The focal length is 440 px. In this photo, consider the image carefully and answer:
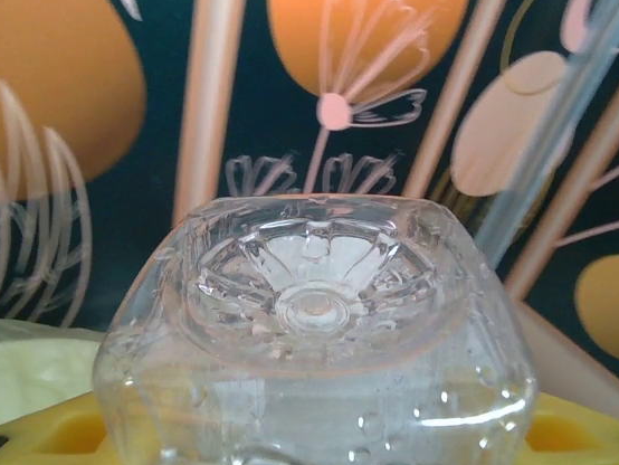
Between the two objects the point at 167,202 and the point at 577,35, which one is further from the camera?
the point at 577,35

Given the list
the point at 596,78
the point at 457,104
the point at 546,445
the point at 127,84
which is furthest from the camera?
the point at 596,78

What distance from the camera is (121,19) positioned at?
365mm

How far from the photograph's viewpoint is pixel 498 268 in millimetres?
884

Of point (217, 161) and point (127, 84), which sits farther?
point (217, 161)

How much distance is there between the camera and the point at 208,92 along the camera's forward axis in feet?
1.432

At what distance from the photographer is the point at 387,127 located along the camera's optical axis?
1.920ft

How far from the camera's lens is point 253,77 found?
45.1 cm

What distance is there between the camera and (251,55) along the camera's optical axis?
17.23 inches

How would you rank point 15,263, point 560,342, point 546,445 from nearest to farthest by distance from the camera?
point 546,445 < point 15,263 < point 560,342

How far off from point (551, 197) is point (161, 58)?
69.0 cm

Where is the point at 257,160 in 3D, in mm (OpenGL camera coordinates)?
(-60, 84, -512)

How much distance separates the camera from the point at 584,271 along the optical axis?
0.749 metres

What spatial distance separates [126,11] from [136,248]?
247mm

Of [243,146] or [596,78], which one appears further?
[596,78]

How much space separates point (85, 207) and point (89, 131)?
0.081m

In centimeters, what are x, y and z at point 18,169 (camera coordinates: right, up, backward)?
(-26.1, 5.6, -39.0)

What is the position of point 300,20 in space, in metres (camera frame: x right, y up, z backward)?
(-0.010, 0.214, -0.442)

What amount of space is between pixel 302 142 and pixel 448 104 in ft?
0.766

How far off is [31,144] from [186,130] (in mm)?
138

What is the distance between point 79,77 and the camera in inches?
14.68

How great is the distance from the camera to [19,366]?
29.8 centimetres

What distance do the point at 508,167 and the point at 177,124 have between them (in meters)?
0.599
